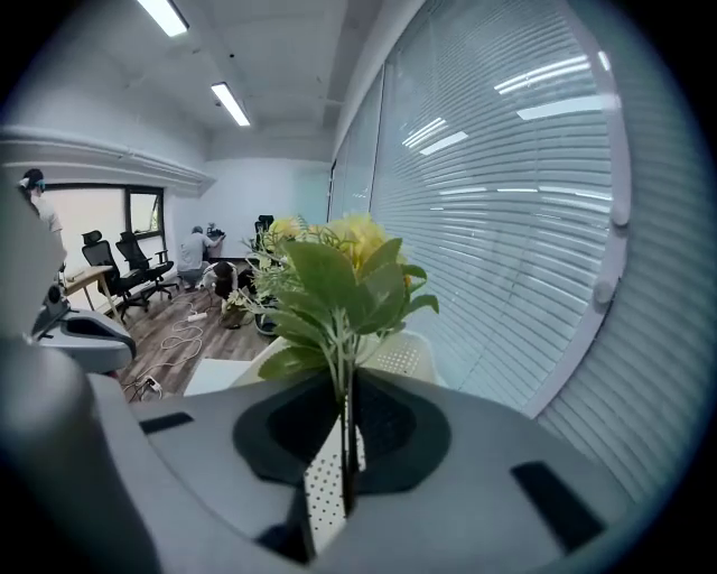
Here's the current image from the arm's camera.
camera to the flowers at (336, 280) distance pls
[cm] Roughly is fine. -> 10cm
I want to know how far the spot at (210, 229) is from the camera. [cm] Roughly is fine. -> 327cm
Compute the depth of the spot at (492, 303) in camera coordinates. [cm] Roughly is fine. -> 30cm
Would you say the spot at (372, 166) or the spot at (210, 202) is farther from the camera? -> the spot at (210, 202)
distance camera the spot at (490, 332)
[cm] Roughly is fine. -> 30cm
